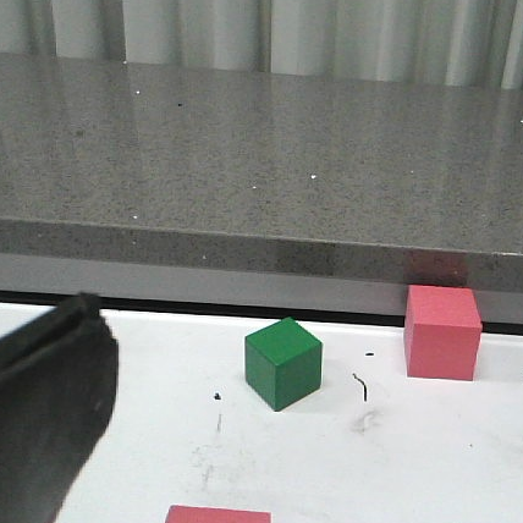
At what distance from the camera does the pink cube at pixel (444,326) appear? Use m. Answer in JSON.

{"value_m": 0.518}

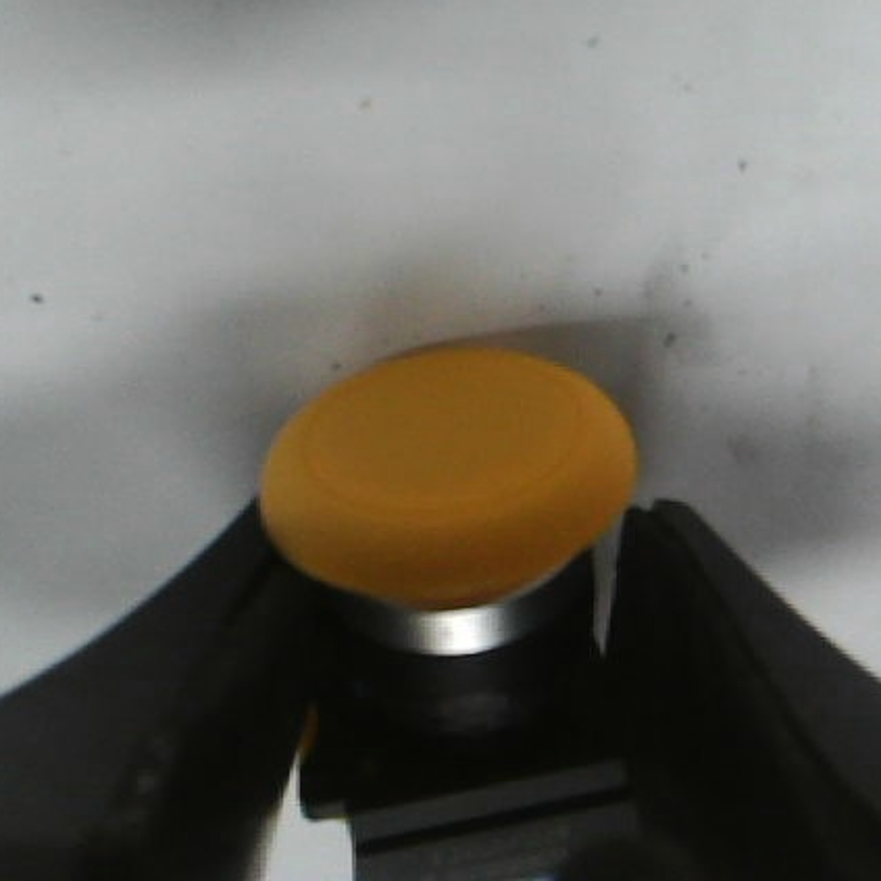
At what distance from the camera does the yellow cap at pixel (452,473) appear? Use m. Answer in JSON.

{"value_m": 0.102}

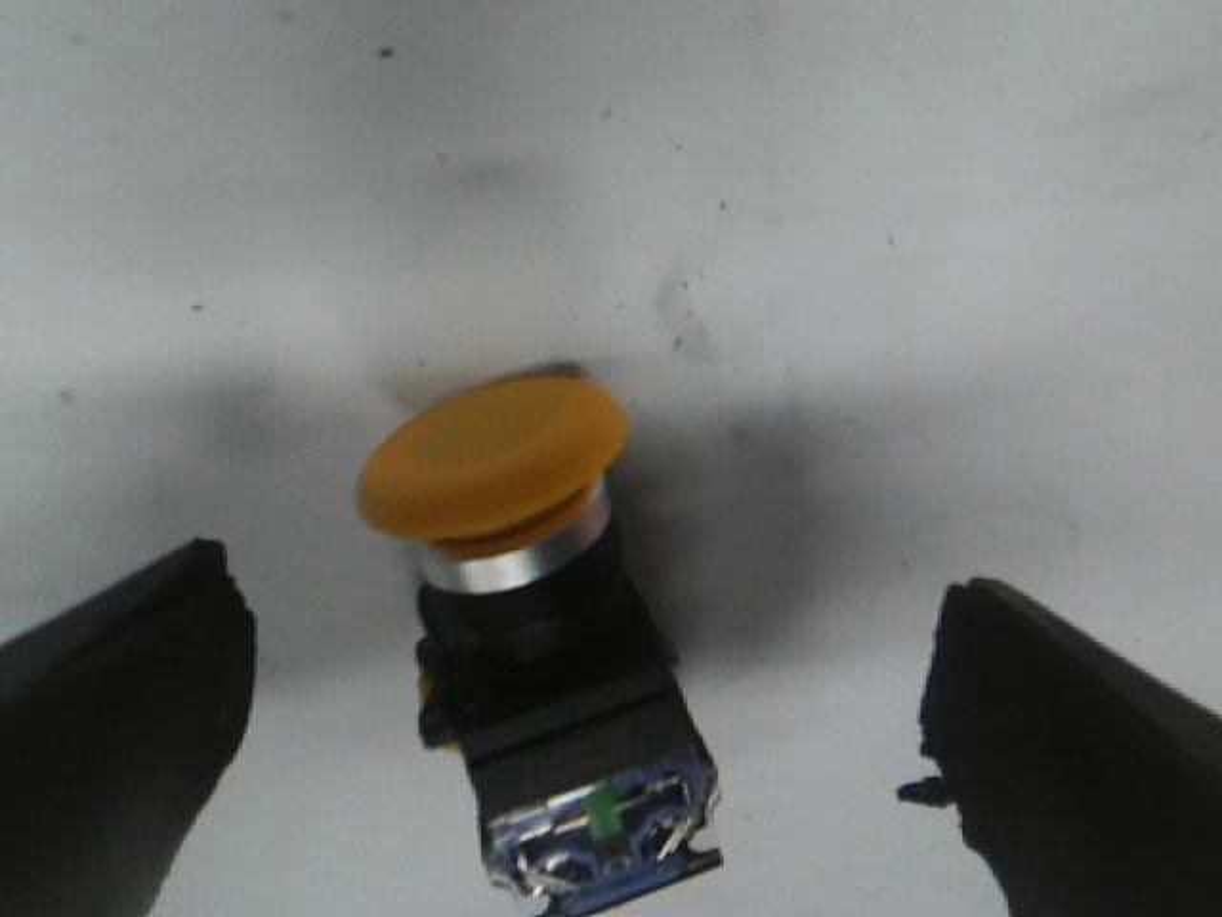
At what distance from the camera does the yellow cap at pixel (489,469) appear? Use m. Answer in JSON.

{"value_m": 0.128}

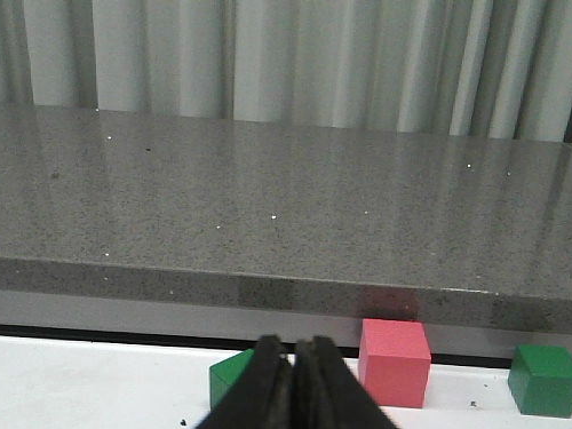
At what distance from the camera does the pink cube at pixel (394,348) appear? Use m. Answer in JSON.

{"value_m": 0.529}

